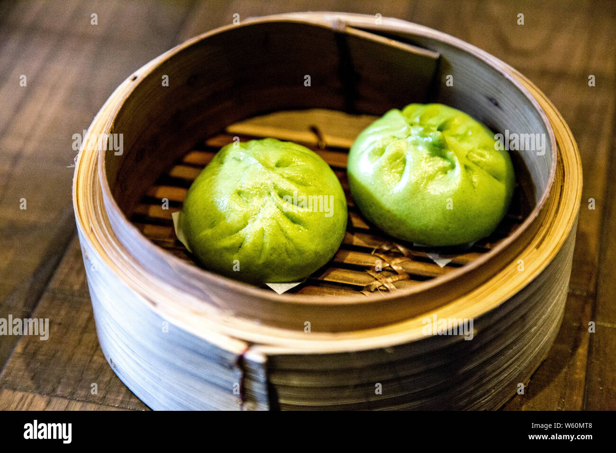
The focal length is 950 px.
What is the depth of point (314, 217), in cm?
33.7
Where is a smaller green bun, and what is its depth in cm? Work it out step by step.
Location: (265, 212)
Edges: (180, 219), (346, 206)
Size in the image = sqrt((346 - 180)^2 + (219 - 206)^2) = 167 px
True size: about 5.9 cm
Depth = focal length * true size / size in the image = 950 * 5.9 / 167 = 33.6 cm
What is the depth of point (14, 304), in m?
0.364
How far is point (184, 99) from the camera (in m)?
0.374
